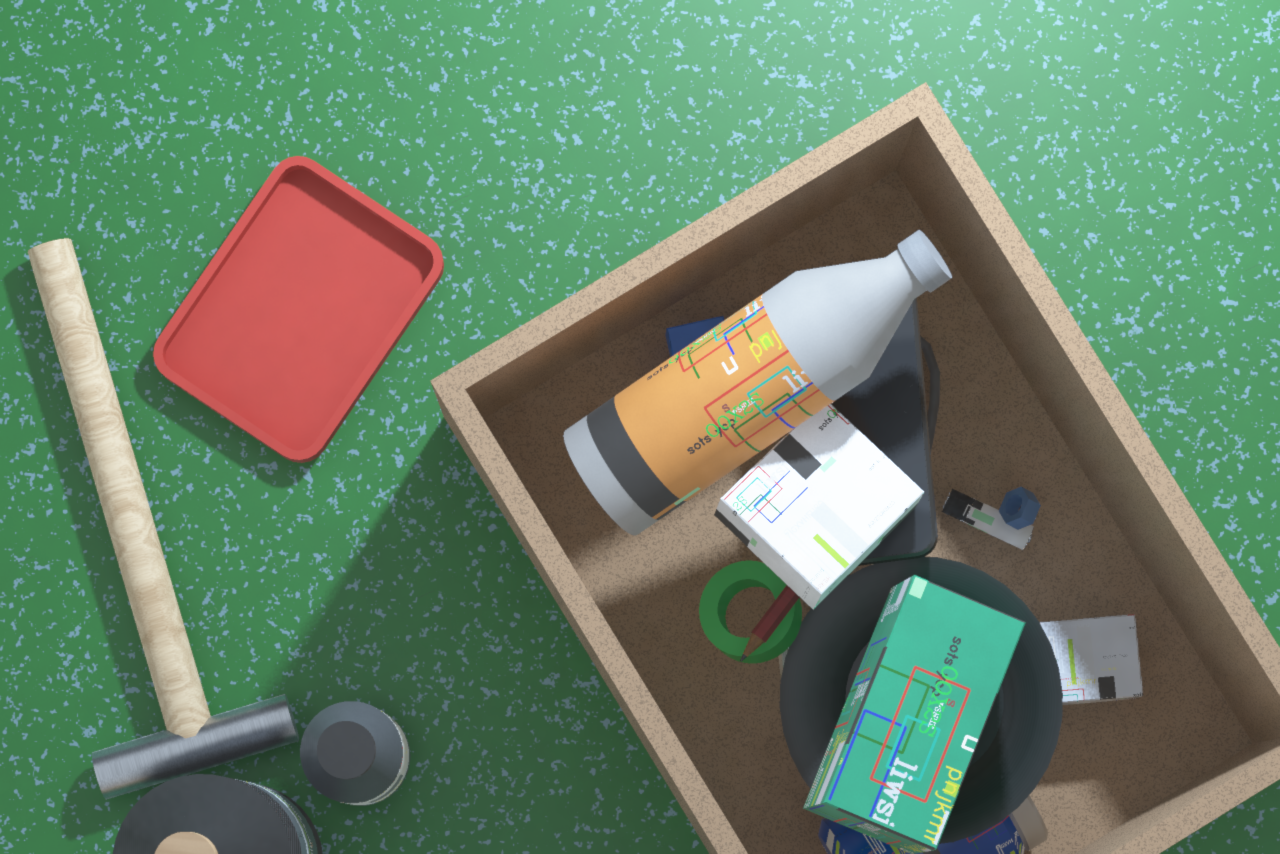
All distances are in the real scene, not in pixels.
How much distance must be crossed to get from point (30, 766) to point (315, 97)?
1.325ft

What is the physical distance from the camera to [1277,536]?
227.3 centimetres

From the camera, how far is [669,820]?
88.73 inches

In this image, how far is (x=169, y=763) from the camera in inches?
87.80

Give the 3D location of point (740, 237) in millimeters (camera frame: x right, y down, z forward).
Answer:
(53, -101, 2174)

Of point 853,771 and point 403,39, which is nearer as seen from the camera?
point 853,771

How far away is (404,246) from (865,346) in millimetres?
316

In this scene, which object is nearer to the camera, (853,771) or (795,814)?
(853,771)

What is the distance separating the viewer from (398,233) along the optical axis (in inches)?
89.93

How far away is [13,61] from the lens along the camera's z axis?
2.296 m

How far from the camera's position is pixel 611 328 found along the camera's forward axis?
7.291 ft

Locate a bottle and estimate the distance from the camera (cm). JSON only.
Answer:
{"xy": [746, 383], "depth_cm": 209.5}

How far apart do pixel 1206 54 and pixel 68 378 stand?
25.98 inches

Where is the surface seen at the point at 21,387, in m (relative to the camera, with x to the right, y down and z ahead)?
(-0.344, -0.022, 2.277)

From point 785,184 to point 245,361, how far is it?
0.345m

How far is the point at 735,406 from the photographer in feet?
6.883

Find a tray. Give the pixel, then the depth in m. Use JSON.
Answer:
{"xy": [299, 309], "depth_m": 2.279}

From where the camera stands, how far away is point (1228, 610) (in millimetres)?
2098
